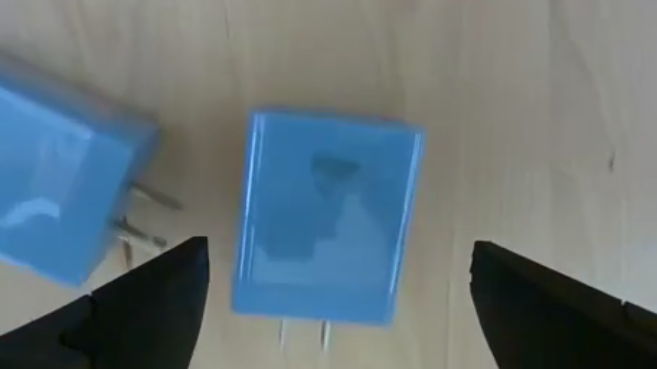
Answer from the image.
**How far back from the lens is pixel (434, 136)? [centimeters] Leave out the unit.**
15.1

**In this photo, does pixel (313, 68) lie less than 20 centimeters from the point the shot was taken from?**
Yes.

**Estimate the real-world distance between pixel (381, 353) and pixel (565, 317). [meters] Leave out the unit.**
0.103

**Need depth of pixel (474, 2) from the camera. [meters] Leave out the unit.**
0.142

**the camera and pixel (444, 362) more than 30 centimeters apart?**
No.

